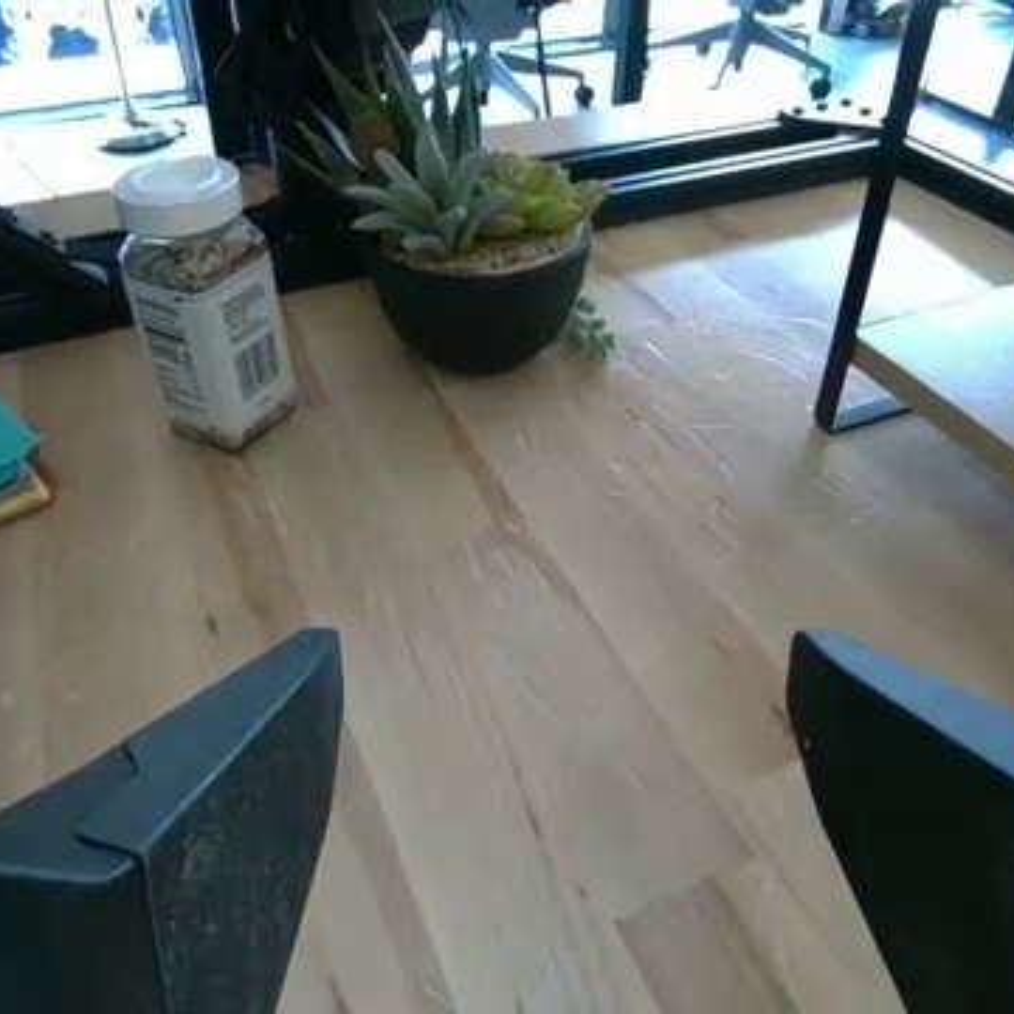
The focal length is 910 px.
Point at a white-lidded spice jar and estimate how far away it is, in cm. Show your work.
Location: (195, 257)
Endpoints: (175, 159), (233, 449)
Apparent size = √((233 - 175)² + (449 - 159)²) = 296 px
True size ≈ 11.1 cm
Distance = focal length · true size / apparent size = 910 · 11.1 / 296 = 34.1 cm
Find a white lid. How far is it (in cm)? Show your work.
Location: (176, 195)
Endpoints: (119, 207), (238, 186)
Apparent size = √((238 - 119)² + (207 - 186)²) = 121 px
True size ≈ 4.1 cm
Distance = focal length · true size / apparent size = 910 · 4.1 / 121 = 30.8 cm
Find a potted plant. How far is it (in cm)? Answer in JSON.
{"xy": [477, 215], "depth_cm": 36.8}
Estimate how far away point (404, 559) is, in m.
0.329
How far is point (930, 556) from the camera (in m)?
0.326
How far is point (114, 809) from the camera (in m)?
0.063
